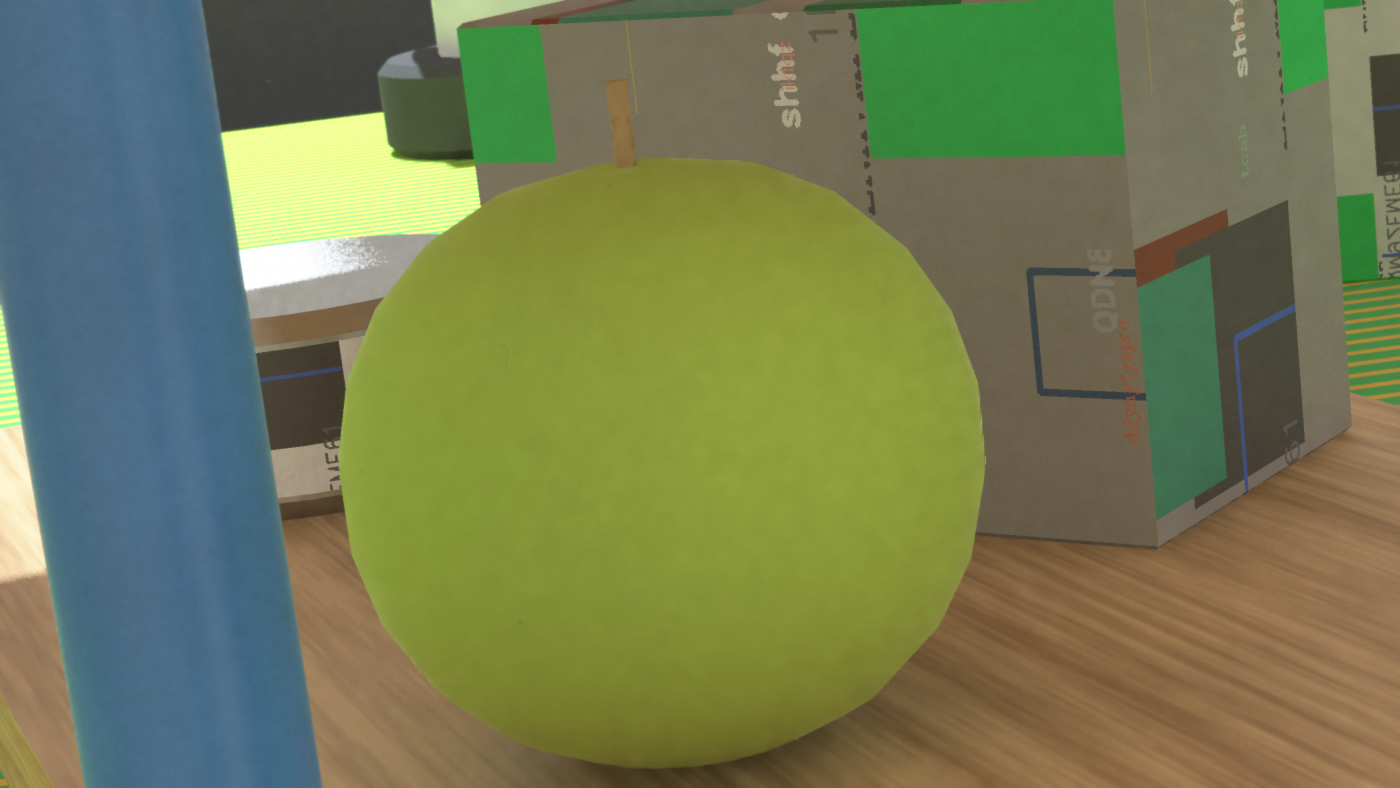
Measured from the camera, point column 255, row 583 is 24.1 cm away.
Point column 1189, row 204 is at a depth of 40.8 cm.
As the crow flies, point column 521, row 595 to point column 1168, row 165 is 13.7 cm.
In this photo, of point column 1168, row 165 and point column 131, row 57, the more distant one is point column 1168, row 165.
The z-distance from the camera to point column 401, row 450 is 31.8 cm.
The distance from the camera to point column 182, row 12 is 23.2 cm.
